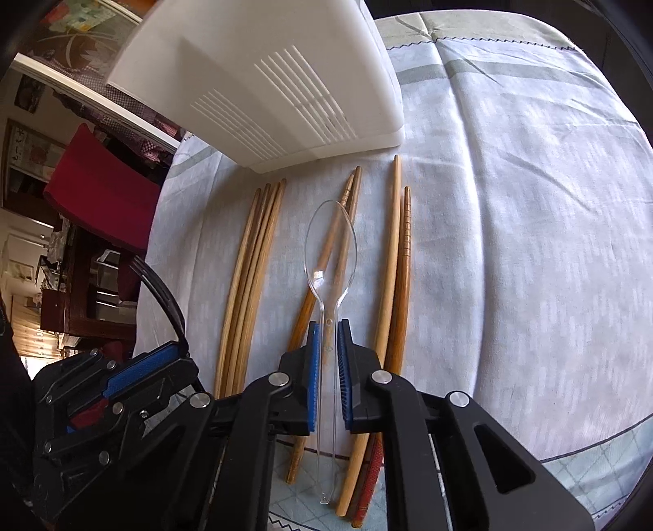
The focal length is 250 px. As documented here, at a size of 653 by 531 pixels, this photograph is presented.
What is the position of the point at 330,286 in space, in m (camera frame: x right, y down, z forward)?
(0.004, 0.009, 0.138)

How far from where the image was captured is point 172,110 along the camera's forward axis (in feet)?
0.37

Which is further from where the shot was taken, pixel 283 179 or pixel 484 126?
pixel 283 179

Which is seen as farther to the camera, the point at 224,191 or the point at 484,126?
the point at 224,191

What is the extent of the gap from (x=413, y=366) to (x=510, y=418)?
66 millimetres

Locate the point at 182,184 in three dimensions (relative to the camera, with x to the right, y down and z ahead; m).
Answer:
(-0.186, -0.111, 0.279)

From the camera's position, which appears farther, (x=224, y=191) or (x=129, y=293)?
(x=129, y=293)

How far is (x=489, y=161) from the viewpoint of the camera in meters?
0.12

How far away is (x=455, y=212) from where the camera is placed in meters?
0.12

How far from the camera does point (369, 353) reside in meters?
0.10

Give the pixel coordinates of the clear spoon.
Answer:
[330,253]

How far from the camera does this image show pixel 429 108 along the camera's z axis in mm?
143

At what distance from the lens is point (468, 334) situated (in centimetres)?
10.9

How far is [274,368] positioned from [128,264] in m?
1.21

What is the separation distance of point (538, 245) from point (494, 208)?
0.03 m

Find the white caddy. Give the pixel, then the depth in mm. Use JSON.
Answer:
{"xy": [261, 77], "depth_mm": 95}

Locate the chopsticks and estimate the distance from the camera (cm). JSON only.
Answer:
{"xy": [249, 278], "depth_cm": 17.9}

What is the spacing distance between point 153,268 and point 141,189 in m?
0.95

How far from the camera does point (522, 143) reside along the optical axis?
0.353ft

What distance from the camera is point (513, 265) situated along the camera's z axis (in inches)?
4.10
